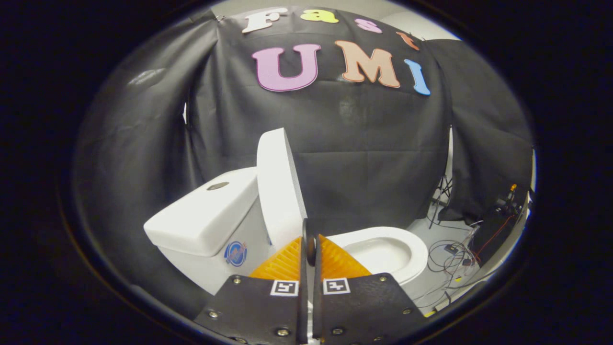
Question: Let me know the depth of the surface at column 405, row 178. A rough figure will do.
Answer: 768 mm.

Question: What is the depth value of the surface at column 360, row 253? A rough figure will do.
Answer: 509 mm.

Question: How far is the surface at column 286, row 255 from me, looking through this camera? A rough figure will do.
Answer: 107 mm.

Question: Less than 400 mm from the camera: is that where the surface at column 381, row 68 is? Reply YES or NO.
Answer: NO.

